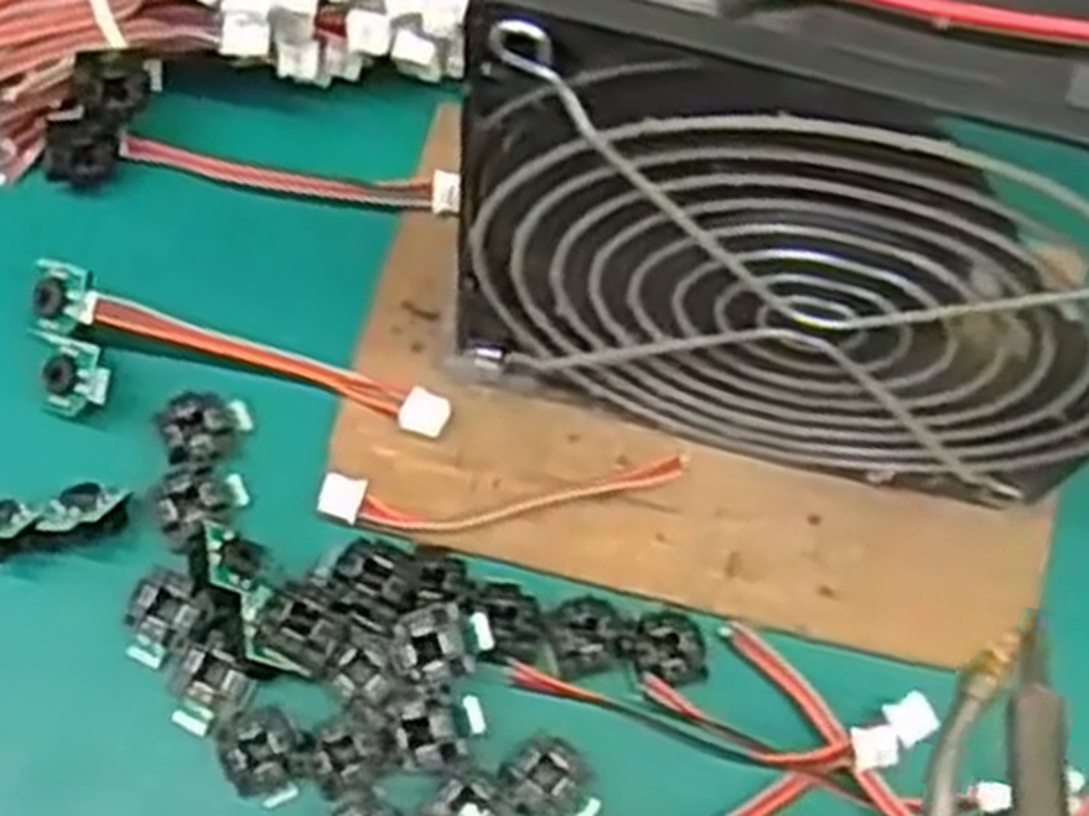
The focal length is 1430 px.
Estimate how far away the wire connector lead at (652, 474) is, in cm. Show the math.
Opposite edges: (316, 499), (678, 478)
Real size: about 7.2 cm
Apparent size = sqrt((678 - 316)^2 + (499 - 478)^2) = 363 px
Distance from the camera = focal length * real size / apparent size = 1430 * 7.2 / 363 = 28.4 cm
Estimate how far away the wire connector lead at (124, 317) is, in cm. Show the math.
Opposite edges: (31, 290), (440, 433)
Real size: about 8.7 cm
Apparent size = sqrt((440 - 31)^2 + (433 - 290)^2) = 433 px
Distance from the camera = focal length * real size / apparent size = 1430 * 8.7 / 433 = 28.7 cm
